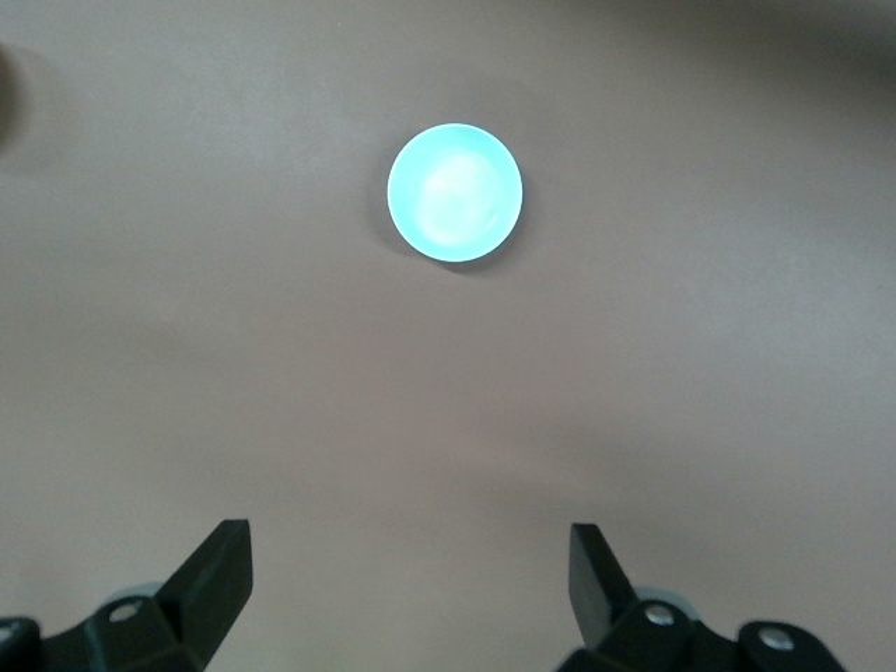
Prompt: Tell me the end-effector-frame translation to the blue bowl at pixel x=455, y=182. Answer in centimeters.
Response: right by 2 cm / up by 17 cm / forward by 37 cm

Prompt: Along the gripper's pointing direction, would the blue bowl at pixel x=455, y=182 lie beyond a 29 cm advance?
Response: yep

